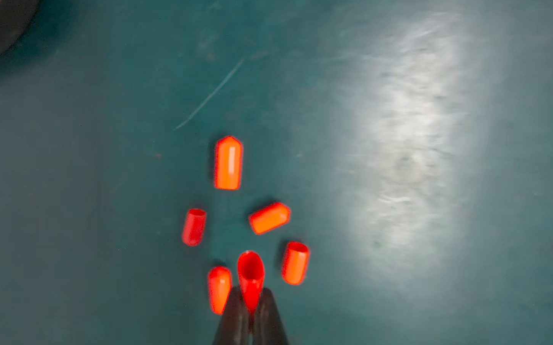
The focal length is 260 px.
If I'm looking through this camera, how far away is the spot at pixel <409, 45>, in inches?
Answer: 4.8 inches.
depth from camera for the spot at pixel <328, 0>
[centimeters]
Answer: 11.4 centimeters.
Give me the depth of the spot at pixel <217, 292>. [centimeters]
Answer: 13.4 centimeters.
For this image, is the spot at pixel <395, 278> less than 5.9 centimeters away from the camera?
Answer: No.
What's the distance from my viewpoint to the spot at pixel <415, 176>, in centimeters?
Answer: 13.5 centimeters.
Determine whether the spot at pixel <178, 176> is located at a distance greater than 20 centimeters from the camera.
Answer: No.
